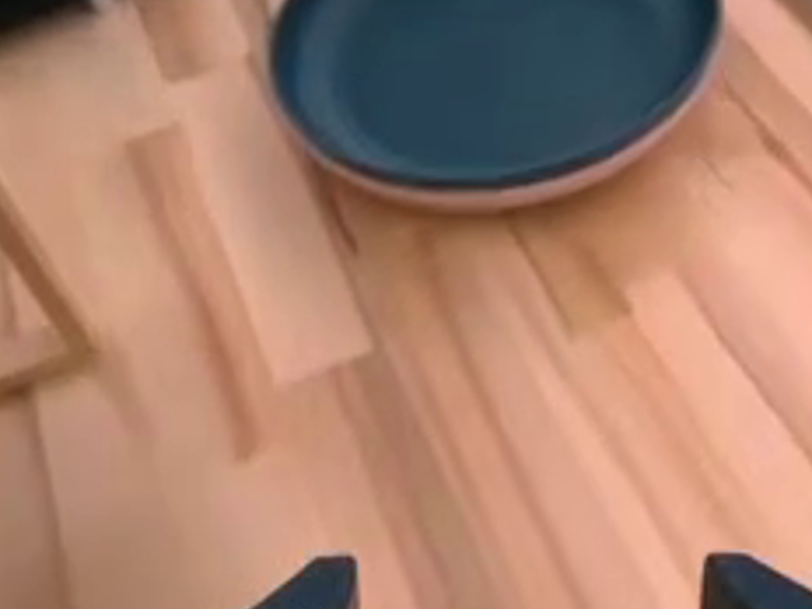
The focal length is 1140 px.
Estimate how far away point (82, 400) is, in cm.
45.9
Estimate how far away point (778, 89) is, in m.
0.496
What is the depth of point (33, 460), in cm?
44.5
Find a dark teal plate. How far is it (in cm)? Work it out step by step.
Position in the image: (495, 33)
Opposite edges: (274, 38), (715, 38)
Apparent size = 715 - 274 = 441 px
Actual size ~ 19.5 cm
Depth = focal length * actual size / apparent size = 1140 * 19.5 / 441 = 50.4 cm
